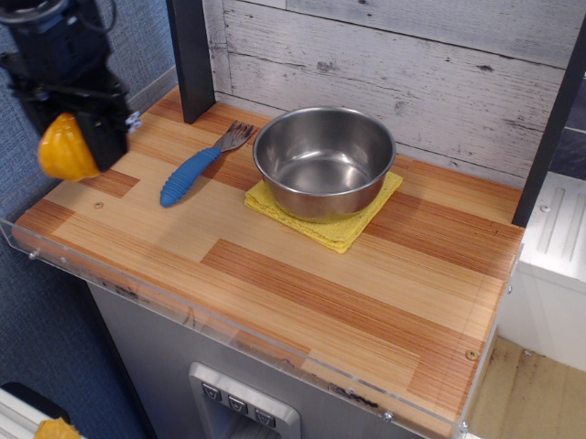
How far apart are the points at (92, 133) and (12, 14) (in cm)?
7.7
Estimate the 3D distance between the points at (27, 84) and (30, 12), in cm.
6.9
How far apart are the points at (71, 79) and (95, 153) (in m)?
0.048
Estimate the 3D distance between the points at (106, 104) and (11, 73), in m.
0.076
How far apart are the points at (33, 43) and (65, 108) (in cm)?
5.0
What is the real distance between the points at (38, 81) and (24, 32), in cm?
3.2
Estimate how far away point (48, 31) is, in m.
0.309
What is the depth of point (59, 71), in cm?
32.4
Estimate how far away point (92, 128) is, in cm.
33.9
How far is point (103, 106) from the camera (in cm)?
33.9
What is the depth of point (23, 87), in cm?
35.7
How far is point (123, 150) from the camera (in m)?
0.381
